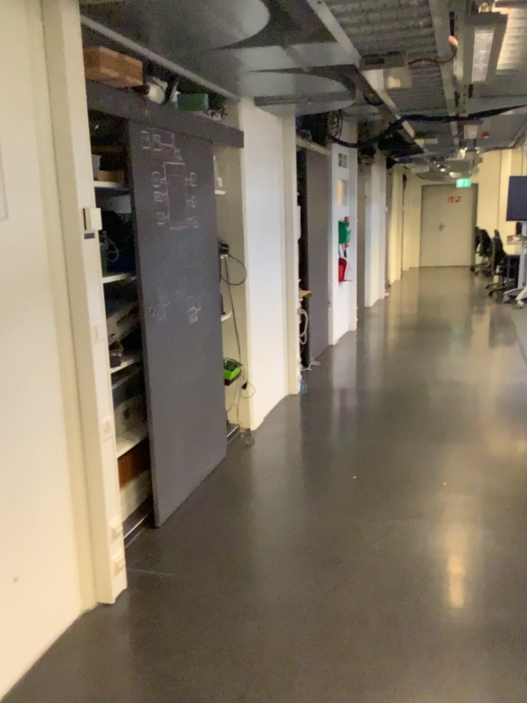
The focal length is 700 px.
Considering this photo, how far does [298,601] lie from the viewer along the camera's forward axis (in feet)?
8.89

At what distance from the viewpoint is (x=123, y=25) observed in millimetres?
2609

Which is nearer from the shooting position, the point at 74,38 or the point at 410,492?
the point at 74,38

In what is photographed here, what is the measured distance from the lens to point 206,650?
2415mm

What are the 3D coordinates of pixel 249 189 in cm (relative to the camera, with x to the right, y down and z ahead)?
(-9, -106, 463)

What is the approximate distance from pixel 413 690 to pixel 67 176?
81.0 inches

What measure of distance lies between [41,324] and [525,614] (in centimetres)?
205

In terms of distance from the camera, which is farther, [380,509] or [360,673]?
[380,509]

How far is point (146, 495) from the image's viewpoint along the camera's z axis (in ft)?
11.6

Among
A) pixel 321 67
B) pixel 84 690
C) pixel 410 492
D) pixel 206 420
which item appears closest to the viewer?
pixel 84 690

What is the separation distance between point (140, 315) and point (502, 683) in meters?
2.10

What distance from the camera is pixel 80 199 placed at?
8.17 feet

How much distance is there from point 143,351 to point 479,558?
5.77 feet

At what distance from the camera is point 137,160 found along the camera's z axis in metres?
3.05

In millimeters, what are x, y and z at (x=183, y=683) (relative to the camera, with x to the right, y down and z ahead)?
(-262, 1082, 2242)

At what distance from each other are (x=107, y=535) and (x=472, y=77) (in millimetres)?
2678

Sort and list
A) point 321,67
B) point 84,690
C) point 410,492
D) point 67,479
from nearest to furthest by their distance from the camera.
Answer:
point 84,690 < point 67,479 < point 321,67 < point 410,492

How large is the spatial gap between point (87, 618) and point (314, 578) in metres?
0.92

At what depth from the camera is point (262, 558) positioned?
307 centimetres

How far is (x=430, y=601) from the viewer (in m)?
2.67

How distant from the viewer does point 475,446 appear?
4.38 metres

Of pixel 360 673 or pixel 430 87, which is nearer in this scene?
pixel 360 673

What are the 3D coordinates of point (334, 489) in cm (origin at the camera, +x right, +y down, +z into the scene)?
(39, 76, 380)
